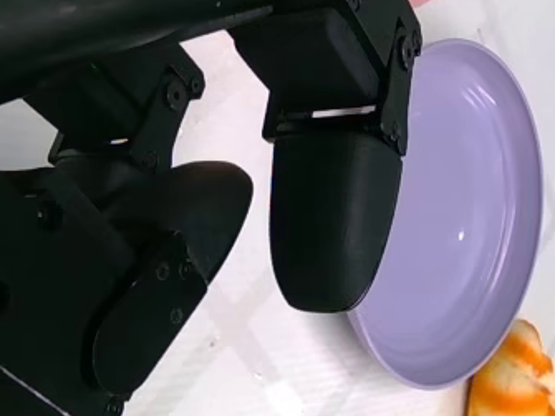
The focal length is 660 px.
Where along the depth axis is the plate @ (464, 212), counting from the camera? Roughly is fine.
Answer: 0.42 meters.
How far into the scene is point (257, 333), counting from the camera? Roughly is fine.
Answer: 0.32 meters.
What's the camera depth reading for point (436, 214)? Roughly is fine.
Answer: 0.40 meters.
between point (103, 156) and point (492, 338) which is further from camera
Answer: Point (492, 338).
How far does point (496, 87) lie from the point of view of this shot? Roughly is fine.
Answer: 0.41 meters.
